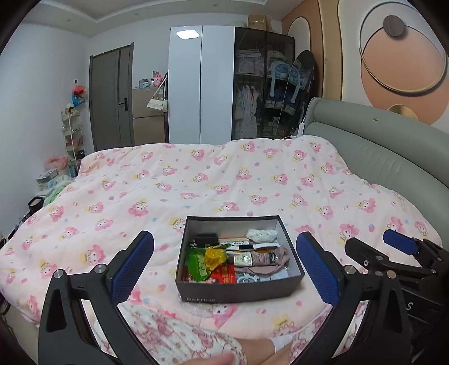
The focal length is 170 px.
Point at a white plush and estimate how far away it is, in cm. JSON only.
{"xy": [261, 234], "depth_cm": 51.5}
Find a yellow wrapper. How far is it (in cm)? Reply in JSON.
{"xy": [215, 257], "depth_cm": 39.4}
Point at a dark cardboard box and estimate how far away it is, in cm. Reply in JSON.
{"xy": [238, 291], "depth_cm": 33.7}
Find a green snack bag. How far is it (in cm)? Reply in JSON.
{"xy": [198, 264], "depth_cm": 42.3}
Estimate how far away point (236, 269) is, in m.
0.411
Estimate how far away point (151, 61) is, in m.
1.805
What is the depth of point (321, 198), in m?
0.696
